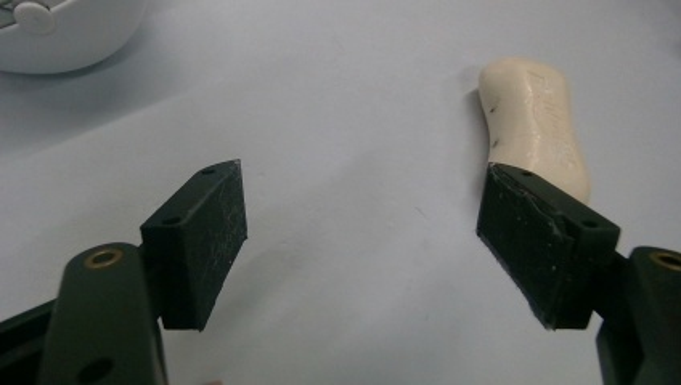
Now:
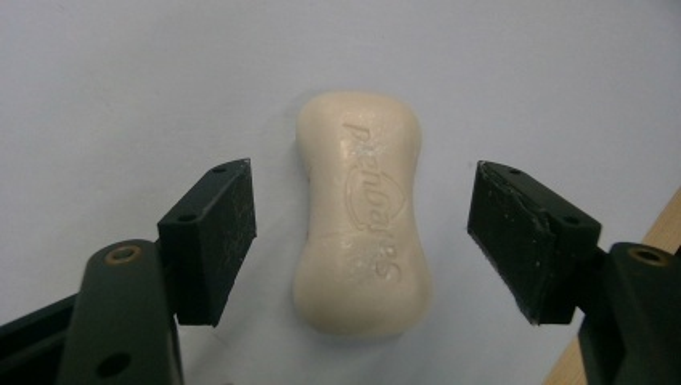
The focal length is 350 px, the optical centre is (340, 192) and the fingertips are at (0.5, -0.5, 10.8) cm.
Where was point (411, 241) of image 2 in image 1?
[578, 150]
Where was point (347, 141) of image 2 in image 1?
[531, 81]
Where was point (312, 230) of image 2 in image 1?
[502, 136]
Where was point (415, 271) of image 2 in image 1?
[584, 170]
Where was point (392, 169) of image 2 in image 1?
[561, 104]
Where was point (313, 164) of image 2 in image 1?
[502, 95]
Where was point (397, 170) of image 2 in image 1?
[564, 106]
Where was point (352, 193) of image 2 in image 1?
[538, 111]
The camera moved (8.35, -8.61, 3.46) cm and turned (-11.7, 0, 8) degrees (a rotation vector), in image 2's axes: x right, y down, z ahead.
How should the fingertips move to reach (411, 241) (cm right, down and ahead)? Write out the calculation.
Match in image 1: (578, 150)
Lens distortion: small
Corrected for the turn = (578, 150) rotated by (11.7, 0, -8) degrees = (578, 39)
Parallax in y = 39 - 241 = -202 px
Pixels from centre = 39 - 192 = -153 px
Depth = (focal length · move down - pixels from centre · move ahead) / parallax = (350 · (-8.61) - (-153) · 3.46) / (-202) = (-3013.5 - (-529.38)) / (-202) = -2484.12 / (-202) = 12.3 cm
Right of the camera = (x - centre x) · depth / focal length = (411 - 340) · 12.3 / 350 = 2.5 cm
Down from the camera = (y - centre y) · depth / focal length = (241 - 192) · 12.3 / 350 = 1.7 cm
Offset = (right, down, depth) - fingertips = (2.5, 1.7, 12.3) - (0.5, -0.5, 10.8) = (2.0, 2.2, 1.5) cm
Between the fingers? no
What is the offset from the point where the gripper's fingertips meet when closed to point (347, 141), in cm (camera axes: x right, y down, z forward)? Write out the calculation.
Match in image 1: (531, 81)
Lens distortion: small
Corrected for the turn = (531, 81) rotated by (11.7, 0, -8) degrees = (526, -34)
Parallax in x = 526 - 347 = 179 px
Pixels from centre = 526 - 340 = 186 px
Depth = (focal length · move right - pixels from centre · move ahead) / parallax = (350 · 8.35 - 186 · 3.46) / 179 = (2922.5 - 643.56) / 179 = 2278.94 / 179 = 12.7 cm
Right of the camera = (x - centre x) · depth / focal length = (347 - 340) · 12.7 / 350 = 0.3 cm
Down from the camera = (y - centre y) · depth / focal length = (141 - 192) · 12.7 / 350 = -1.9 cm
Offset = (right, down, depth) - fingertips = (0.3, -1.9, 12.7) - (0.5, -0.5, 10.8) = (-0.2, -1.4, 1.9) cm
Between the fingers? no
